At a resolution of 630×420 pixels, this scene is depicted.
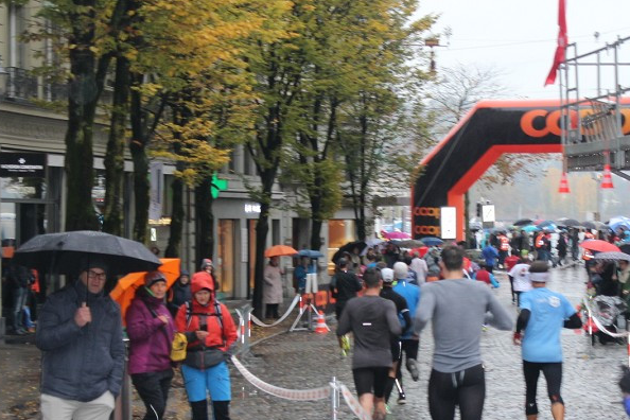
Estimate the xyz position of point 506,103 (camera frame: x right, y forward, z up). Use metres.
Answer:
(5.54, 39.80, 3.09)

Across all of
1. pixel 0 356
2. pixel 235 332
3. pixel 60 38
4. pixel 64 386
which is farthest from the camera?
pixel 0 356

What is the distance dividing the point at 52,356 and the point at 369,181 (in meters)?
36.6

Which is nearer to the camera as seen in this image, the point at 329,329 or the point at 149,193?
the point at 149,193

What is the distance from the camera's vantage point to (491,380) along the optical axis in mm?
20385

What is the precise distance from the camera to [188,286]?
13556 millimetres

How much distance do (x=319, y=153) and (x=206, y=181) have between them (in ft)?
30.2

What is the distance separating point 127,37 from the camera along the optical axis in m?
16.4

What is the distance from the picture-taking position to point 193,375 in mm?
11760

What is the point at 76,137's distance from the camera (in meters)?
15.8

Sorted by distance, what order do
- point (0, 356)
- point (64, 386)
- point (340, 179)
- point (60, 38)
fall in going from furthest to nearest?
point (340, 179) > point (0, 356) > point (60, 38) > point (64, 386)

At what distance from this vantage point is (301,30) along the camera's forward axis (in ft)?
114

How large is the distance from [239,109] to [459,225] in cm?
1970

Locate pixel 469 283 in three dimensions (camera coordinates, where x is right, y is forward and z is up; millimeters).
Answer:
(1152, 10276, -551)

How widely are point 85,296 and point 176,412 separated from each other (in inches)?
286

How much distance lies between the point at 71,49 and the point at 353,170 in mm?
28494

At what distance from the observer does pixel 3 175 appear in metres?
29.4

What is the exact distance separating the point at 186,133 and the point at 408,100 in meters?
16.4

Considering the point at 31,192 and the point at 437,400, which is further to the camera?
the point at 31,192

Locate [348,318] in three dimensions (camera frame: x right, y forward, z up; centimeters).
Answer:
(30, 1229, -97)

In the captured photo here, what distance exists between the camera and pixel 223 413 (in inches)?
469

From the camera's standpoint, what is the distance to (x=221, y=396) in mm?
11855

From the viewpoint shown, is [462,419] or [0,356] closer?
[462,419]
